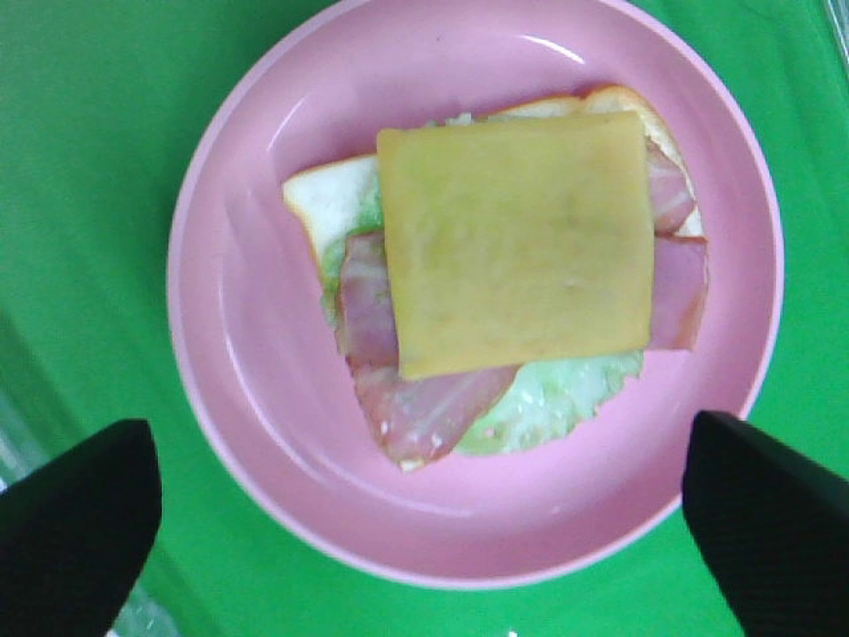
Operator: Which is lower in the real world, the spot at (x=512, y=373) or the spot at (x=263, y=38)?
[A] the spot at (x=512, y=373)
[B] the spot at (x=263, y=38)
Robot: B
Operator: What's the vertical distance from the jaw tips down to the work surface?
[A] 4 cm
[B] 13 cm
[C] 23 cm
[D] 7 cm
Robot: B
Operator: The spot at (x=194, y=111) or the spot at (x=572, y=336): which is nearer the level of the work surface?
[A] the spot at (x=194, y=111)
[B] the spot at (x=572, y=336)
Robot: A
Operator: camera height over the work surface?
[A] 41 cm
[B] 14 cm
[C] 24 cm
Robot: C
